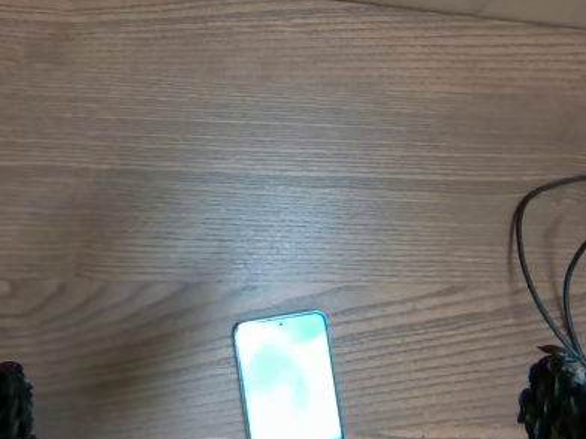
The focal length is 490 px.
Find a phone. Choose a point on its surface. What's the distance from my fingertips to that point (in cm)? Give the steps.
Where the fingertips would meet: pixel (259, 389), depth ≈ 9.5 cm
Phone: pixel (284, 353), depth ≈ 38.5 cm
Ahead = object depth - fingertip depth = 38.5 - 9.5 = 29.0 cm
Right of the fingertips ≈ 1.7 cm
Down from the fingertips ≈ 7.4 cm
Straight-line distance = √(ahead² + right² + down²) = √(29.0² + 1.7² + 7.4²) = 30.0 cm
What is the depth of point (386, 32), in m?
0.447
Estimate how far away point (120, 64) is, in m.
0.399
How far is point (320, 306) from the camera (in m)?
0.404
